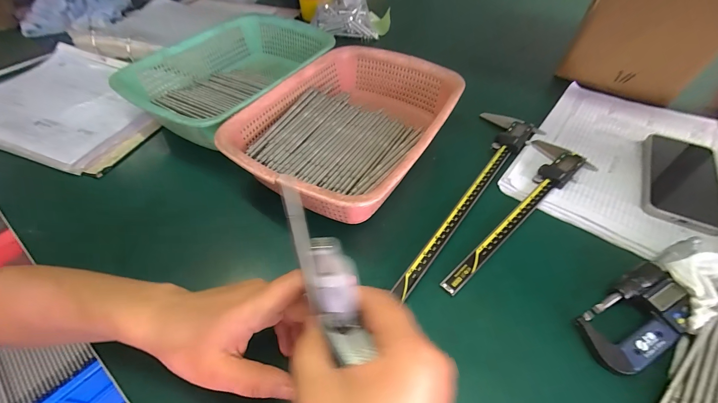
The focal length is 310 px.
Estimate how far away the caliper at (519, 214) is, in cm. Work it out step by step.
Endpoints: (440, 284), (584, 157)
Actual span ≈ 23.4 cm
Span in the image = √((584 - 440)² + (284 - 157)²) = 192 px
Distance from the camera = focal length · actual span / span in the image = 310 · 23.4 / 192 = 37.8 cm
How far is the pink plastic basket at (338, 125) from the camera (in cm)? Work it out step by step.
Endpoints: (421, 58), (307, 208)
Actual span ≈ 25.6 cm
Span in the image = √((421 - 307)² + (208 - 58)²) = 188 px
Distance from the camera = focal length · actual span / span in the image = 310 · 25.6 / 188 = 42.2 cm
